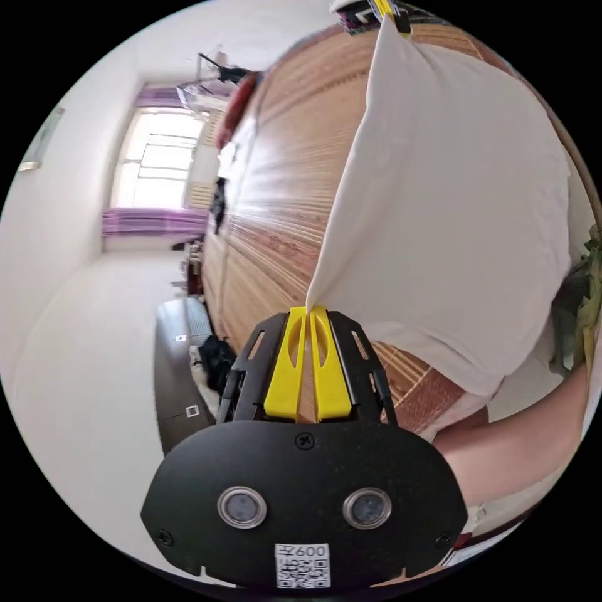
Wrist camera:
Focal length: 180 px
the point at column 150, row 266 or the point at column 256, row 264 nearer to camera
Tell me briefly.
The point at column 256, row 264 is in front.
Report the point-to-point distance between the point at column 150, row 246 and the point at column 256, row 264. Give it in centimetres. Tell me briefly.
About 432.8 cm, straight-line.
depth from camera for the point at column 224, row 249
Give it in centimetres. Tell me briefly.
Around 104.0 cm.
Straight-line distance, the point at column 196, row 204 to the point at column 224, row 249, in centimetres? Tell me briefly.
Around 357.6 cm, point to point.
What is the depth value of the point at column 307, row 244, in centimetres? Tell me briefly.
Approximately 41.0 cm.
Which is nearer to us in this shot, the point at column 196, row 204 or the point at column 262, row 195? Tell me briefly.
Pretty sure it's the point at column 262, row 195.
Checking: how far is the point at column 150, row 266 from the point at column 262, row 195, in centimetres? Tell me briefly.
Best guess: 353.9 cm.
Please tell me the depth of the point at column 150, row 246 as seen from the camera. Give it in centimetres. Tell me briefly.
Maybe 306.0 cm.
